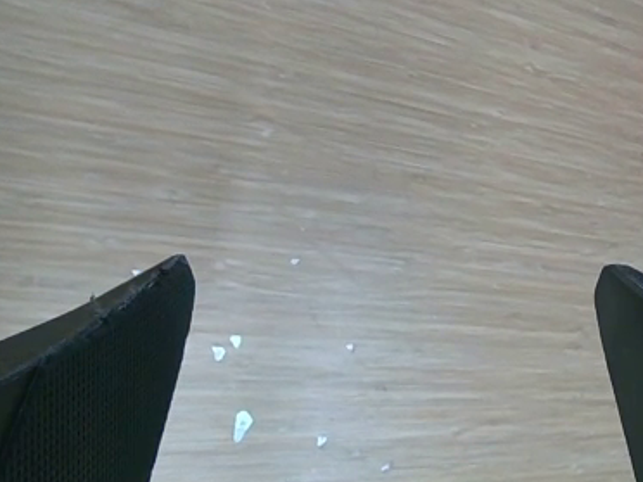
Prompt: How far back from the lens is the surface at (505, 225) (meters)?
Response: approximately 0.428 m

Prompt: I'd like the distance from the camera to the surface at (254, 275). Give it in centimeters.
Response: approximately 37.2 cm

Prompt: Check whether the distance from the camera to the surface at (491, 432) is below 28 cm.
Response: no

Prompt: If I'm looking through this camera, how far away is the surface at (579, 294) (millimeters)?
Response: approximately 453 mm

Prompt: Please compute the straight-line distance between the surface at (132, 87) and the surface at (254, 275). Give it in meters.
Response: approximately 0.114 m

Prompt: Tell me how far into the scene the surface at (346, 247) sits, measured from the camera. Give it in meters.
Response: approximately 0.389 m

